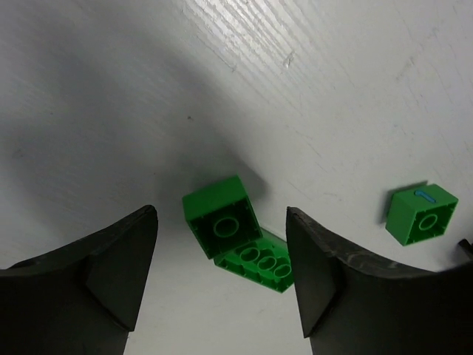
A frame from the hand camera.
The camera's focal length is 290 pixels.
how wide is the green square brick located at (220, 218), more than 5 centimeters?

No

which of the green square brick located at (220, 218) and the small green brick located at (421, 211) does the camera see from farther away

The small green brick

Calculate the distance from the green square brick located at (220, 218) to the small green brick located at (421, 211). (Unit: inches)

4.9 inches

